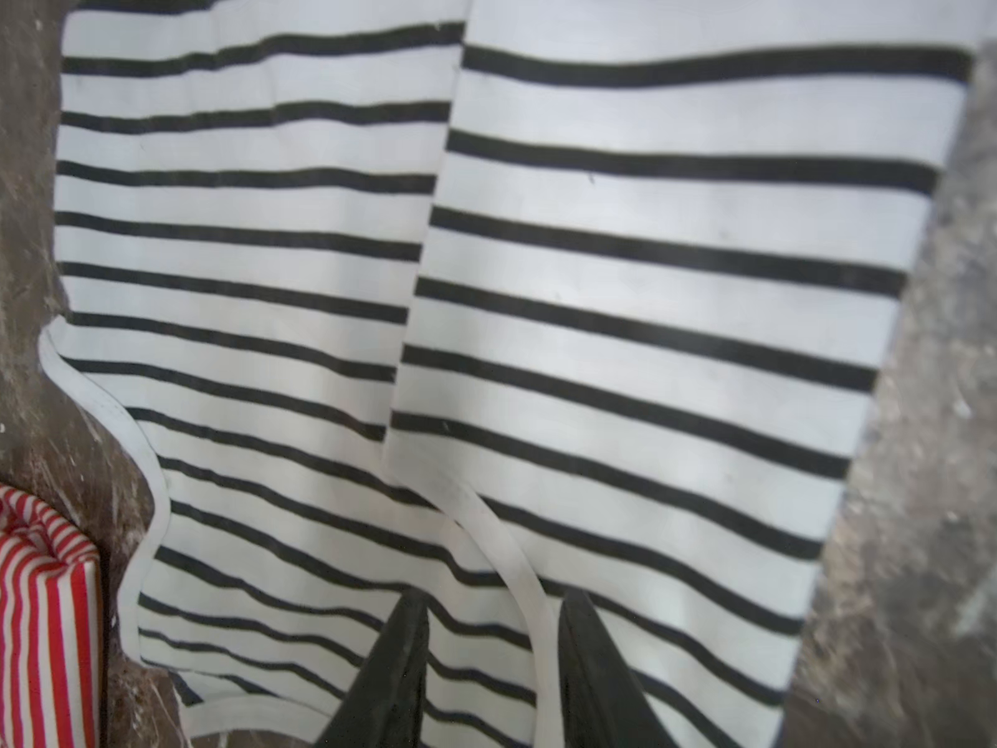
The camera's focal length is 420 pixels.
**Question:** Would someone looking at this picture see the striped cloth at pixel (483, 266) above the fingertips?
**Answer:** yes

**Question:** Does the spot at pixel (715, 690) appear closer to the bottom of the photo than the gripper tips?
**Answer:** yes

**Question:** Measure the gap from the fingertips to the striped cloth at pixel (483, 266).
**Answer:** 8.5 centimeters

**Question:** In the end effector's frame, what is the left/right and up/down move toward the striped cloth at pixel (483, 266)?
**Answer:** 0.1 centimeters left and 5.9 centimeters up

